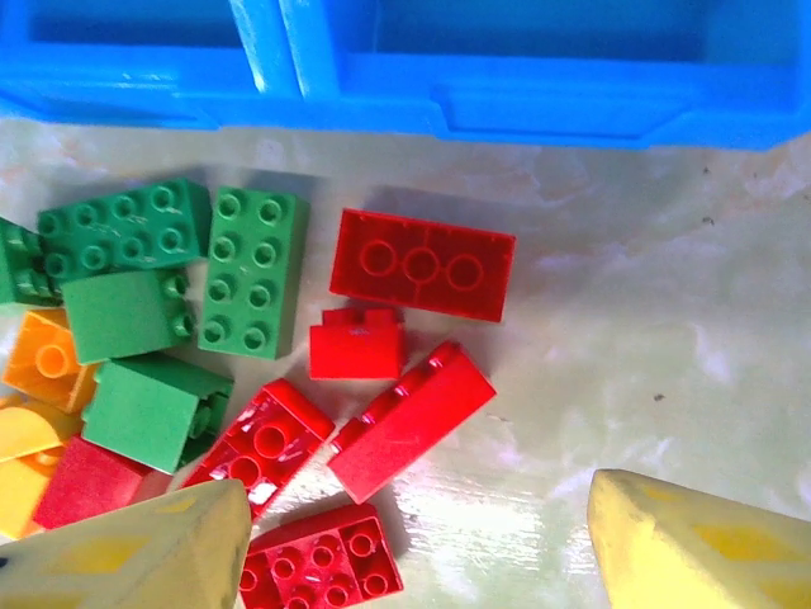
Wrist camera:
If you push the long green brick at (257, 227) sideways from its right side, as seen from the camera, does it move away from the gripper or toward the gripper?
away from the gripper
To close the gap between the long green brick at (257, 227) and the glossy red brick at (393, 259) by moving only the glossy red brick at (393, 259), which way should the arm slide it in the image, right or left?
left
